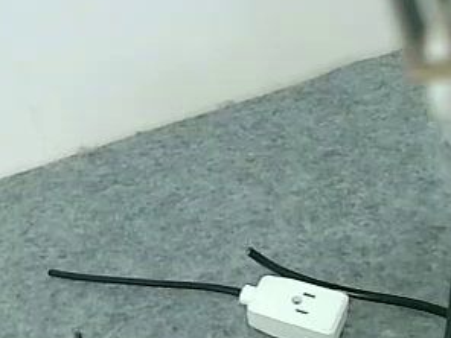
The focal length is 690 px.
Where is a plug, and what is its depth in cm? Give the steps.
Pixel: (302, 314)
Opposite edges: (239, 297), (344, 325)
Apparent size = √((344 - 239)² + (325 - 297)²) = 109 px
Physical size ≈ 5.8 cm
Depth = focal length · physical size / apparent size = 690 · 5.8 / 109 = 36.7 cm
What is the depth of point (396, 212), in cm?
44.2
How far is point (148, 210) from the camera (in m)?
0.476
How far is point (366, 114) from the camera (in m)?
0.524
